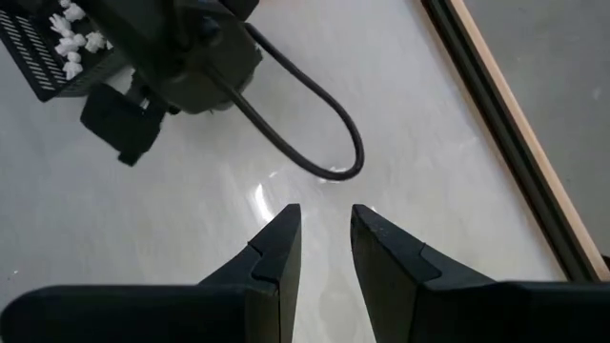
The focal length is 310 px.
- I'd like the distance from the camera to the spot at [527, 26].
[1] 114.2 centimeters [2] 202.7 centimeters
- 1
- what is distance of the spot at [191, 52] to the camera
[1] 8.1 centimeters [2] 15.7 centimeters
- 2
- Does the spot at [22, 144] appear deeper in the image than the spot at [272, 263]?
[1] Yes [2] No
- 1
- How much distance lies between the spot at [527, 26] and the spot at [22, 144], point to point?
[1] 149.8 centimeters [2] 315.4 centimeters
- 1
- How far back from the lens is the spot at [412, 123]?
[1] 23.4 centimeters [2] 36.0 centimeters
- 2
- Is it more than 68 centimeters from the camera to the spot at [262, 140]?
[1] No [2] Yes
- 1
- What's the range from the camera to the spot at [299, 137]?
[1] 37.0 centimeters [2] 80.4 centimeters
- 1
